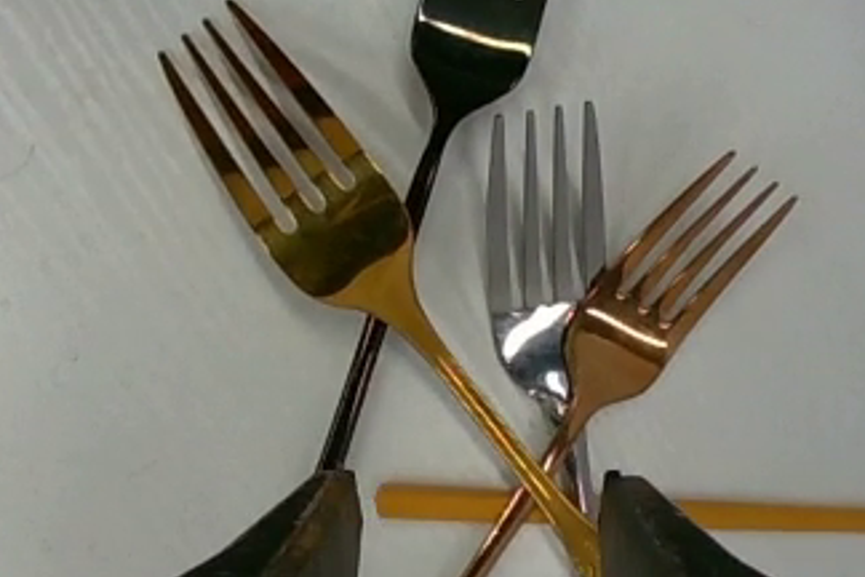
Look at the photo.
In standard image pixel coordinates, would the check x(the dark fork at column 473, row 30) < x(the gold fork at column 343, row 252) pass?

No

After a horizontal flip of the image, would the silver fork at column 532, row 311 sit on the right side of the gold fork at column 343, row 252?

No

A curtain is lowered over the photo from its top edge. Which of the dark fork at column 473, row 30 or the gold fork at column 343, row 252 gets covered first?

The dark fork

